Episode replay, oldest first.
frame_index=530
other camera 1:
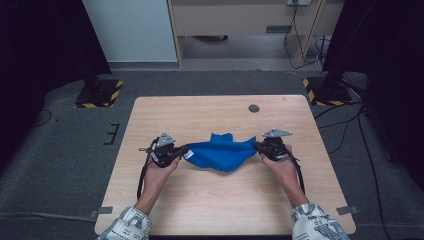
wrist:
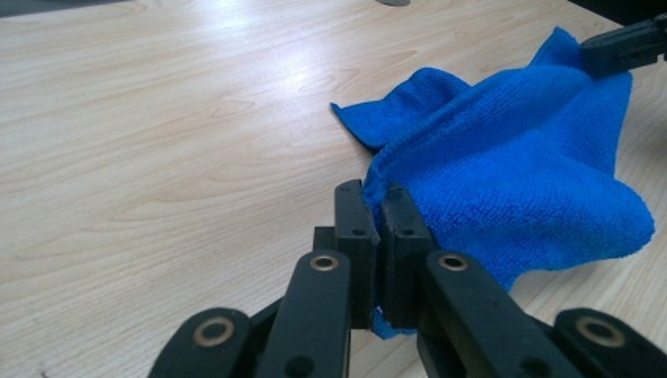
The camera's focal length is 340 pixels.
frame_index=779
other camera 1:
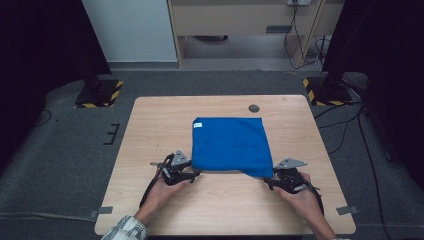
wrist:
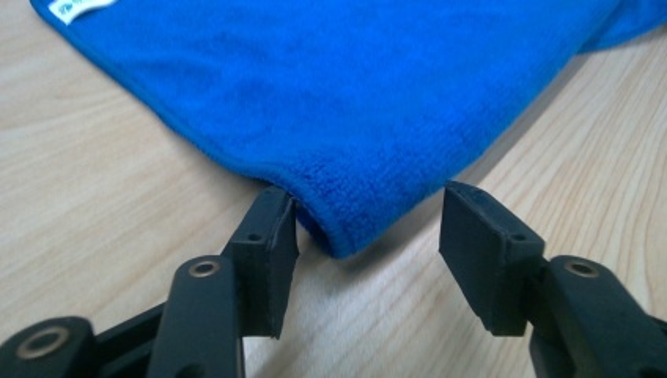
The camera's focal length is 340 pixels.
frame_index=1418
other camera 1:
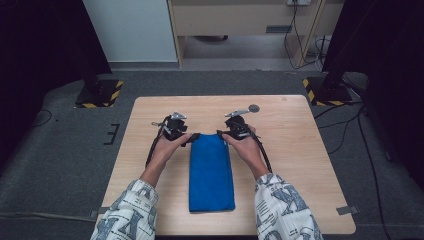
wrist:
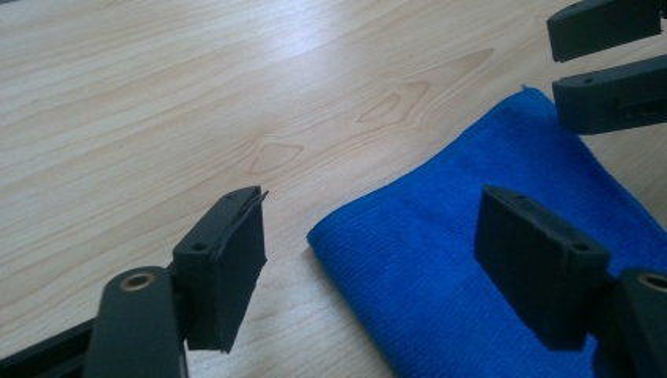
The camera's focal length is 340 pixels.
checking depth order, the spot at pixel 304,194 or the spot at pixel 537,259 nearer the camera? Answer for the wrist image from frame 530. The spot at pixel 537,259 is the nearer one.
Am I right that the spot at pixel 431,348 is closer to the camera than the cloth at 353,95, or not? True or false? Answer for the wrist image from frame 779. true
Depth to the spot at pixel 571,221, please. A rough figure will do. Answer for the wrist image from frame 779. The depth is 128 millimeters.
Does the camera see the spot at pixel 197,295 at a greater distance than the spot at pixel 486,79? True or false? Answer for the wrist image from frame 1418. false
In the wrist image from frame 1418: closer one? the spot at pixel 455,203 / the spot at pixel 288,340 That's the spot at pixel 288,340.
